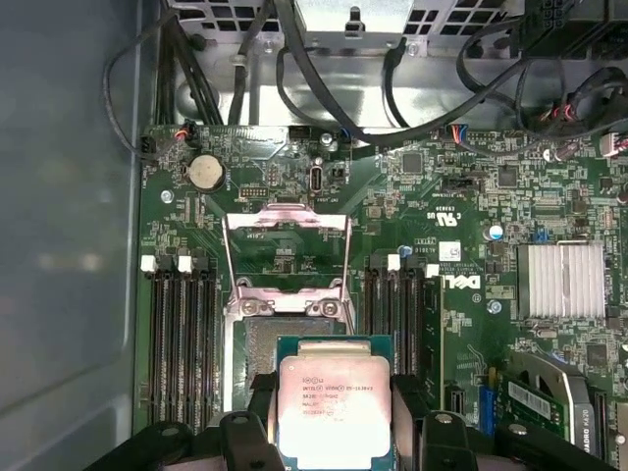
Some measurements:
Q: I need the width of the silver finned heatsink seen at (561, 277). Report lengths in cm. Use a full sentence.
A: Edge to edge, the silver finned heatsink seen at (561, 277) spans 5.0 centimeters.
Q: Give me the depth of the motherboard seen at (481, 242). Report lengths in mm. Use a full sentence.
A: In camera coordinates, the motherboard seen at (481, 242) has a depth of 233 millimeters.
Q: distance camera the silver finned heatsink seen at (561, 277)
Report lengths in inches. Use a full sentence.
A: The silver finned heatsink seen at (561, 277) lies at roughly 8.8 inches from the camera.
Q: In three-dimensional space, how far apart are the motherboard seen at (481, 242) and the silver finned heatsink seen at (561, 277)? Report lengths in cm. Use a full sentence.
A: From the motherboard seen at (481, 242) to the silver finned heatsink seen at (561, 277) it is 4.8 centimeters.
